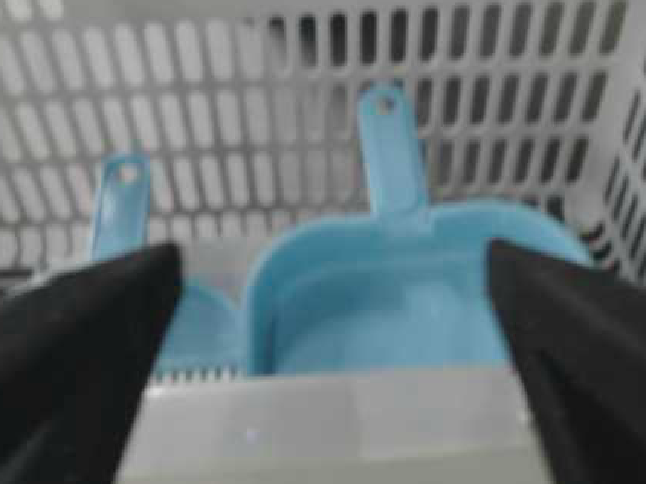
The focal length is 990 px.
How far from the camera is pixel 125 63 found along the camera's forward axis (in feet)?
1.649

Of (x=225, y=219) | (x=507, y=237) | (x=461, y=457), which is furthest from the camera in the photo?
(x=225, y=219)

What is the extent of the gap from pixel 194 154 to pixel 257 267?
12.7 cm

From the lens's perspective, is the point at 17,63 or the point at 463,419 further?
the point at 17,63

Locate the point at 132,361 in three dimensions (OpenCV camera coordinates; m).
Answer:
(-0.026, 0.016, 0.136)

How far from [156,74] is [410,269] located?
16.9 cm

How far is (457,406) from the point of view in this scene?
0.690 ft

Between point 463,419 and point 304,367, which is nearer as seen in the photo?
point 463,419

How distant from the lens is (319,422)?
209mm

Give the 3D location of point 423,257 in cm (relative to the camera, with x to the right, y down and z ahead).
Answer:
(4.4, 0.7, 43.7)

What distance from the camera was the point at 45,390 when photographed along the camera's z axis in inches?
4.09

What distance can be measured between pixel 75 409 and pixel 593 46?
426 millimetres

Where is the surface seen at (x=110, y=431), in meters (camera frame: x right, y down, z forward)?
(-0.028, 0.025, 0.129)

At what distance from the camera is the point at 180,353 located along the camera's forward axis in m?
0.451

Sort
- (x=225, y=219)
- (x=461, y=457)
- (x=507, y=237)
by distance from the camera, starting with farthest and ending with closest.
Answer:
(x=225, y=219) → (x=507, y=237) → (x=461, y=457)

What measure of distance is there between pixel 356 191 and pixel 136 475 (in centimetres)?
35.2

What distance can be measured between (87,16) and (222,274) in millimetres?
140

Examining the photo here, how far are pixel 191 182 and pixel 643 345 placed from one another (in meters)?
0.452

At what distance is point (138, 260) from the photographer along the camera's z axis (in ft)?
0.455

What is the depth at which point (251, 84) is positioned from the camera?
503 millimetres

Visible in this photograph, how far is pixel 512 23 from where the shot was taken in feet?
1.605

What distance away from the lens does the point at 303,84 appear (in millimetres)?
504

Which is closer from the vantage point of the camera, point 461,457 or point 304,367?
point 461,457
